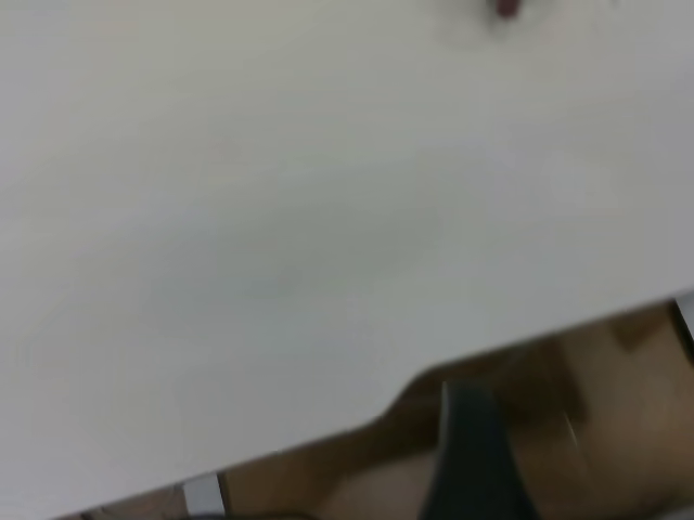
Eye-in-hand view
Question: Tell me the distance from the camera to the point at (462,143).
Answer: About 503 millimeters

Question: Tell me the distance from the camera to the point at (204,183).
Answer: About 495 millimeters

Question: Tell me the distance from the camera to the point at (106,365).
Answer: About 453 millimeters

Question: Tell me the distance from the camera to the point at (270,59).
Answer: About 527 millimeters

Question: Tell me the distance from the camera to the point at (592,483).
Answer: About 1236 millimeters

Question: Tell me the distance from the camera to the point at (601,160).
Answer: About 497 millimeters

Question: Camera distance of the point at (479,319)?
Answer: About 460 millimeters

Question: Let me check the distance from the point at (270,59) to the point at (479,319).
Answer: About 262 millimeters

